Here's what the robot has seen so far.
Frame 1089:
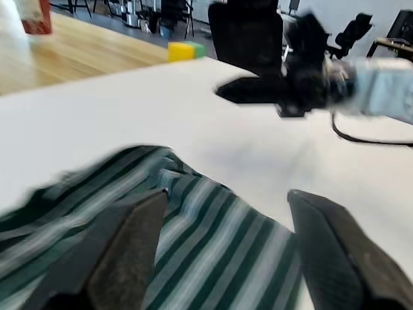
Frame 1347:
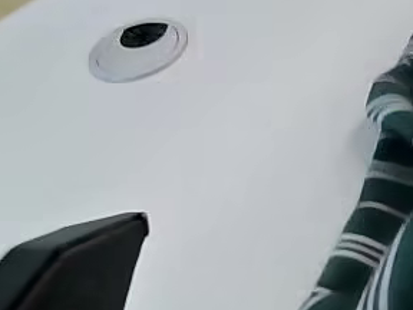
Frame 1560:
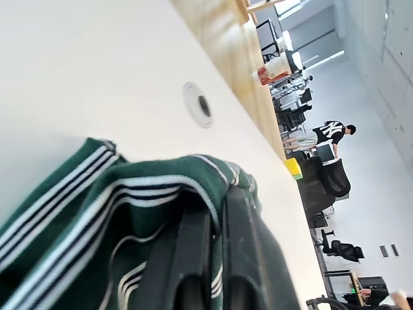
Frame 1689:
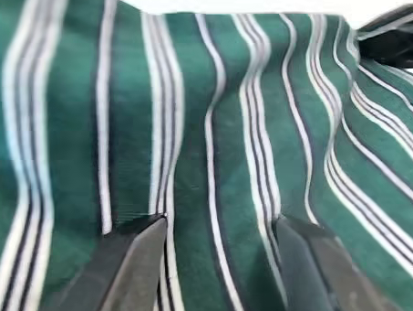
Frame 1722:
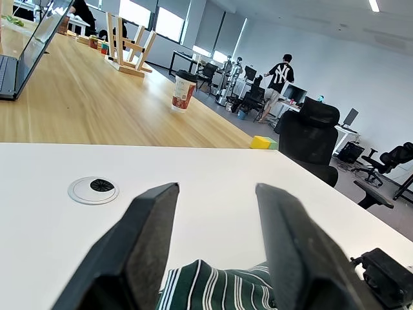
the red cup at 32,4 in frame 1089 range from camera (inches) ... 21.4
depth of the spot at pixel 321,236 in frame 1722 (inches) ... 2.4
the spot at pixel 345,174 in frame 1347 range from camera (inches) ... 6.9
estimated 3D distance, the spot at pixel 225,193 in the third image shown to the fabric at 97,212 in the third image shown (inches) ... 1.8
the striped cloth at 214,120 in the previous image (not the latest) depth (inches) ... 4.2
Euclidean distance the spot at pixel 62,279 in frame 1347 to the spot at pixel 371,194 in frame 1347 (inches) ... 4.2
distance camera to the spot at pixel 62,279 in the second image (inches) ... 2.8
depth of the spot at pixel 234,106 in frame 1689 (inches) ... 4.6
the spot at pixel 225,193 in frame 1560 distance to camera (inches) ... 3.1
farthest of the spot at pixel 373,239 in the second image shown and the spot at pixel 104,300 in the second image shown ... spot at pixel 373,239 in the second image shown
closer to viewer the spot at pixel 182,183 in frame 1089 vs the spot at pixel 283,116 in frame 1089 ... spot at pixel 182,183 in frame 1089
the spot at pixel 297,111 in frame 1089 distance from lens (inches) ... 11.0
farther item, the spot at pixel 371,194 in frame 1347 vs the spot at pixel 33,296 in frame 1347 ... spot at pixel 371,194 in frame 1347
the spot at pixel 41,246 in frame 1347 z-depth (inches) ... 3.0
